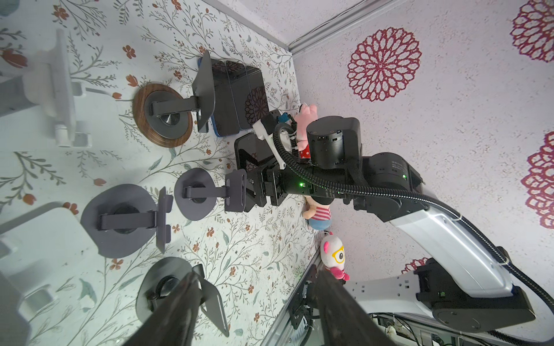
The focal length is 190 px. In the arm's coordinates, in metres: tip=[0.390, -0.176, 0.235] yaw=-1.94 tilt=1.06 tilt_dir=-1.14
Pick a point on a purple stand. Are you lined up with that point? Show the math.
Purple stand: at (194, 195)
Spot straight below the gripper: (110, 244)
Gap right in the picture ≈ 0.100 m
Gap up in the picture ≈ 0.061 m
Picture right, in the arm's axes = (cos(yaw), sin(yaw)) = (cos(-1.94), sin(-1.94)) = (-0.361, -0.933)
Picture up, in the arm's axes = (-sin(yaw), cos(yaw)) = (0.933, -0.361)
Move = gap right · picture right + gap up · picture up = 0.100 · (-0.361, -0.933) + 0.061 · (0.933, -0.361) = (0.021, -0.115) m
Target = tip + move = (0.390, -0.176) + (0.021, -0.115) = (0.411, -0.291) m
Distance to move = √(0.021² + (-0.115)²) = 0.117 m
Lined up (within 0.02 m)? 0.117 ≥ 0.02, so no
